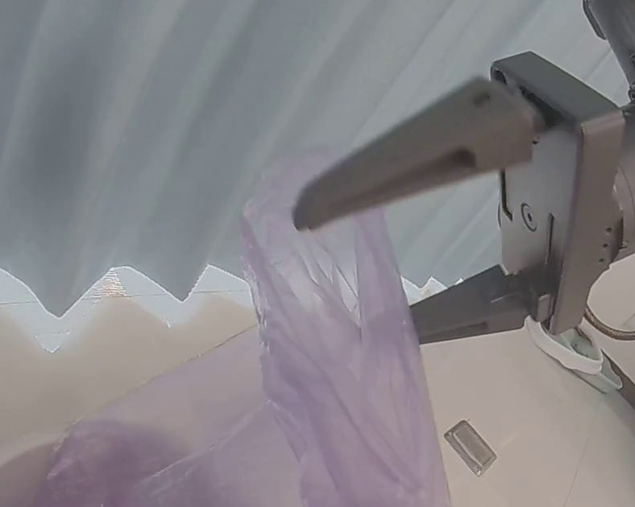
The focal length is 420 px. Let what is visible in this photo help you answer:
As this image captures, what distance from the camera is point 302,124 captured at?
2.100ft

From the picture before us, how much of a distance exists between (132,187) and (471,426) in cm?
83.6

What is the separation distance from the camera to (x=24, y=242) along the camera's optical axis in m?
0.505

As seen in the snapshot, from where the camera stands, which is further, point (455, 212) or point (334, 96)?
point (455, 212)

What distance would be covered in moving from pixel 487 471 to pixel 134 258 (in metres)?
0.796

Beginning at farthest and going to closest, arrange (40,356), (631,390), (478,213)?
(631,390) > (478,213) > (40,356)

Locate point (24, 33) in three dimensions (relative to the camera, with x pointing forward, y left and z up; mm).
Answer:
(369, 308, 233)

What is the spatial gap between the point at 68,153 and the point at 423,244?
34.77 inches

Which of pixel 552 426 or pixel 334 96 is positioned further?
pixel 552 426

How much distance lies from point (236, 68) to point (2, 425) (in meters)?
0.518

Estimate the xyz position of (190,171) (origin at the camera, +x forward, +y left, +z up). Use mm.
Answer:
(597, 183, 120)

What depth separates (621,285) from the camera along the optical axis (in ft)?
5.292

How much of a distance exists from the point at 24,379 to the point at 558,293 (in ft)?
1.935

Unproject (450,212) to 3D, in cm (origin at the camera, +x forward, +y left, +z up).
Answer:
(105.7, -34.6, 11.2)

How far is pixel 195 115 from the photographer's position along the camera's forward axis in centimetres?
55.9

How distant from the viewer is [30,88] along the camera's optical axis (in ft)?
1.345

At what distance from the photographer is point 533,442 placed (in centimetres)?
92.3

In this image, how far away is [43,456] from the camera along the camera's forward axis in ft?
0.710

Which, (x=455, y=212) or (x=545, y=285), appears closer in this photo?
(x=545, y=285)

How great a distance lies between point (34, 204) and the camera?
1.578 ft

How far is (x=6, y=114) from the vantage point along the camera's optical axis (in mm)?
414

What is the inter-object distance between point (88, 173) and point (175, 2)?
0.208 metres

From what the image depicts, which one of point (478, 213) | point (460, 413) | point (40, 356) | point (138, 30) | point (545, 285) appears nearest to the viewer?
point (545, 285)
